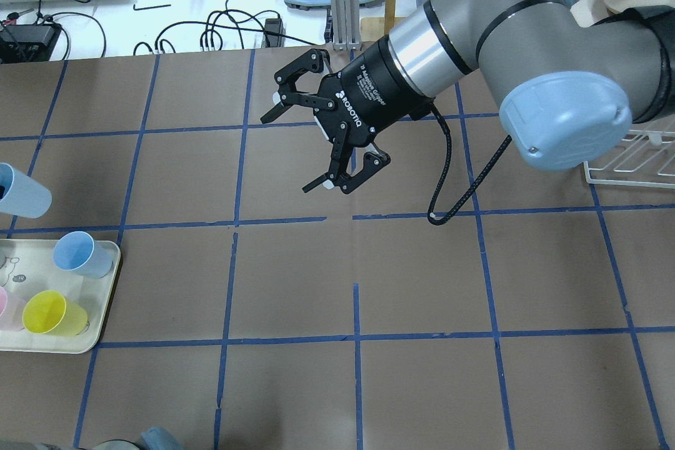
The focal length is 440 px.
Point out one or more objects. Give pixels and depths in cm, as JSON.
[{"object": "aluminium frame post", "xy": [345, 14], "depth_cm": 97.3}, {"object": "black power adapter", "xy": [274, 35], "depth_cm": 118.5}]
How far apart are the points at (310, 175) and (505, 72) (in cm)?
64.4
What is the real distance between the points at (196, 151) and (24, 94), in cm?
49.9
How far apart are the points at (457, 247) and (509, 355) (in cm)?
21.4
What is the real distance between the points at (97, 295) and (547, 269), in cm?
85.8
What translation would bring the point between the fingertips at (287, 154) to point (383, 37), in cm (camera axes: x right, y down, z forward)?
10.3, -9.2, -10.4
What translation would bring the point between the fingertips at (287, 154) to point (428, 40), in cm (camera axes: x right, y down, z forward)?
13.9, -7.5, -13.6
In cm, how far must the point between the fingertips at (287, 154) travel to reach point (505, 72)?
26.7
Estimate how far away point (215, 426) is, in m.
0.74
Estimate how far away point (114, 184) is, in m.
0.95
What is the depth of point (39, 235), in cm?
90.4
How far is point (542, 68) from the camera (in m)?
0.30
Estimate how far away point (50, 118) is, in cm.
103.6
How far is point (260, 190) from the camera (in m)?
0.92
